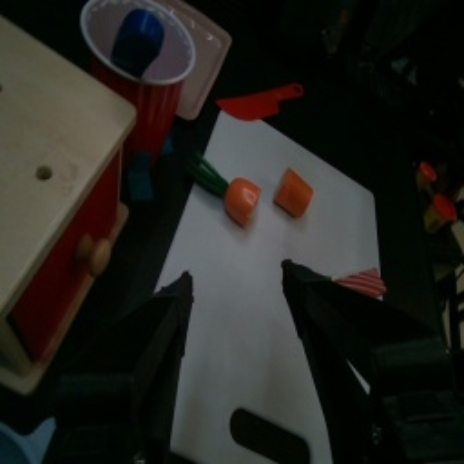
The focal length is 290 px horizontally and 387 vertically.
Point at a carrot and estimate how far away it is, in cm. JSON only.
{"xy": [294, 196], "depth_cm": 35.6}
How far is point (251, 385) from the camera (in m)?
0.27
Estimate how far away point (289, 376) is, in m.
0.28
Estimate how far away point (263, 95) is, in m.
0.47
